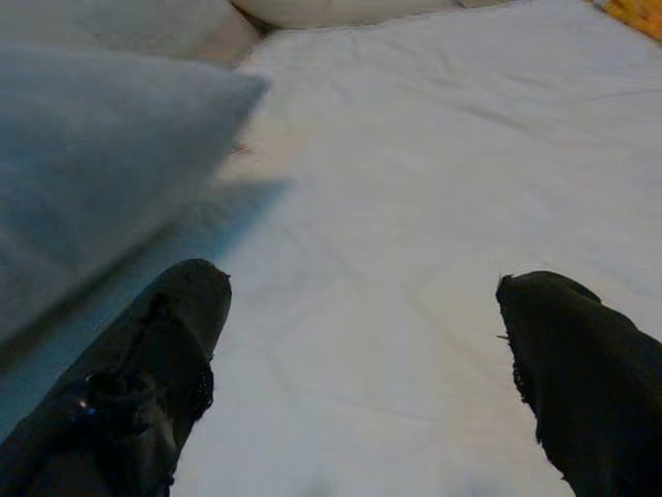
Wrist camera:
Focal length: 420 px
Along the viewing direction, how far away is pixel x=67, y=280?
around 9.5 inches
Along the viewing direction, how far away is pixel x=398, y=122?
around 21.7 inches
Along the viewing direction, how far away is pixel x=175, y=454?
around 2.8 inches
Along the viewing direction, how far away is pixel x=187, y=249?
around 15.8 inches
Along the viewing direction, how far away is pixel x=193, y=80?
around 12.2 inches
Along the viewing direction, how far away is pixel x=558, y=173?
around 16.5 inches
